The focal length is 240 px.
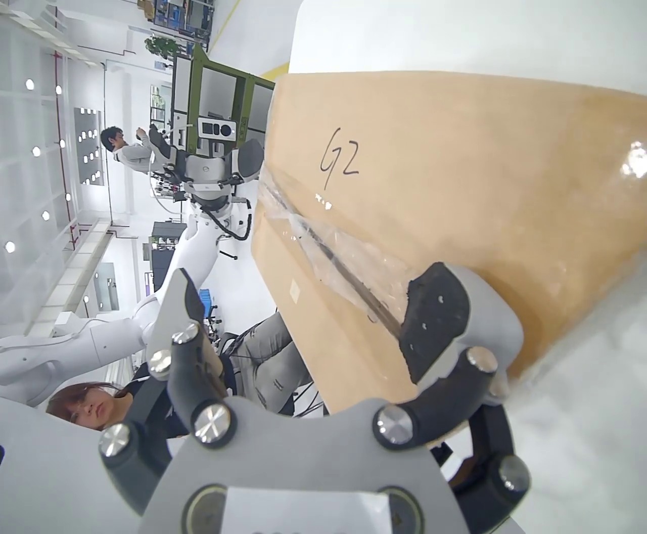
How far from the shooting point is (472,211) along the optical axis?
0.308 ft

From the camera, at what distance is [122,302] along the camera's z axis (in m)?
5.53

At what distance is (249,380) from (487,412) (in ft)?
3.68

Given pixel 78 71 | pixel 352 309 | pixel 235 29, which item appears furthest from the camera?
pixel 78 71

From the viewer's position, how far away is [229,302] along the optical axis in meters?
3.69

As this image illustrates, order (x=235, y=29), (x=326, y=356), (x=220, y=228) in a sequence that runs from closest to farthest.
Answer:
(x=326, y=356) → (x=220, y=228) → (x=235, y=29)

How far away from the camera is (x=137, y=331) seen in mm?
527

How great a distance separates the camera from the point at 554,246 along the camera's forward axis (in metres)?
0.07

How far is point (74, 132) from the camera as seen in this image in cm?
494.6

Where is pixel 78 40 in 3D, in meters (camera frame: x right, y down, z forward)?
(-5.012, -4.660, 4.380)

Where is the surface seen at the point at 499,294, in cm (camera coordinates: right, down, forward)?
(6.9, 1.3, 8.7)

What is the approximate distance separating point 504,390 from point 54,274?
7.51m

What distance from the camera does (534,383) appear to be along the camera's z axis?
20.3 centimetres

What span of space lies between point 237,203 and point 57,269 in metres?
7.17

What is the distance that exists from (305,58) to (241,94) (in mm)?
1292

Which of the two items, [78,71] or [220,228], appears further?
[78,71]

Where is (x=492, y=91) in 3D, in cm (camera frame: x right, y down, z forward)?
(6.7, -6.3, 8.4)

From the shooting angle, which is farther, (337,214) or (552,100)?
(337,214)

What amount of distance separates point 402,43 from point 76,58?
25.898 ft

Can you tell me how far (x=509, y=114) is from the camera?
8.0 centimetres

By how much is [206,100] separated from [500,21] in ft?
6.28

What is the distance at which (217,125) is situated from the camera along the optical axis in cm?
39.7

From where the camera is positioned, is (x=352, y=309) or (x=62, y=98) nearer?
(x=352, y=309)
